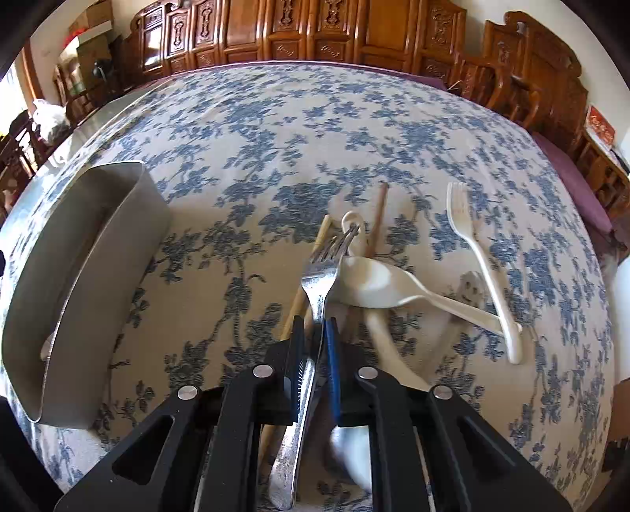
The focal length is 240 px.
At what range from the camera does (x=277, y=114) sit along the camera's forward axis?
0.873 feet

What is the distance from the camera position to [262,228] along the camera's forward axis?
0.563 ft

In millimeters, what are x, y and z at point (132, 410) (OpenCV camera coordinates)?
(-116, 93, 102)

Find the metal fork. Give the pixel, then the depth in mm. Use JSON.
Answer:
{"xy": [320, 283], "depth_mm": 131}

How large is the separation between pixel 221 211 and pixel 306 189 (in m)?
0.071

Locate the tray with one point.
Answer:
(99, 251)

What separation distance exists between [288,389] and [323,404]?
53mm

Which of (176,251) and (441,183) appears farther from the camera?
(441,183)

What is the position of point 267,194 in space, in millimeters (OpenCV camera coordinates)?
(-38, -58, 189)

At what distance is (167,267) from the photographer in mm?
155

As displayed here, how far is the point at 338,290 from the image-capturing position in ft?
0.439

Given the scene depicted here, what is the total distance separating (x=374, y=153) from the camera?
0.724 feet

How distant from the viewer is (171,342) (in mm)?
128

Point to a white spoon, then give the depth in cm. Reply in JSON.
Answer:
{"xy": [378, 285], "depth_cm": 12.7}

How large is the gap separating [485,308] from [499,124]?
45.4 cm

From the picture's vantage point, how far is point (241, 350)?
12.8 cm

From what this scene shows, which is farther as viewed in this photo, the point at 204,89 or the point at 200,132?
the point at 204,89

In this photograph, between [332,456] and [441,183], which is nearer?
[332,456]

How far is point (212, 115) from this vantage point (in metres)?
0.277

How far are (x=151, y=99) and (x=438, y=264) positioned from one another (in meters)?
0.657
